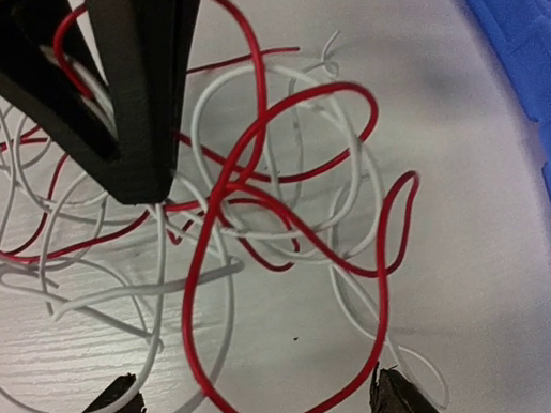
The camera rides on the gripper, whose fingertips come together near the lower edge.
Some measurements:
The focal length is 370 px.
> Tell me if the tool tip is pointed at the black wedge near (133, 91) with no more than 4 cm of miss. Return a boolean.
False
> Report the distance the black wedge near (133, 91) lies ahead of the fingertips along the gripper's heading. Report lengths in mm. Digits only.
6
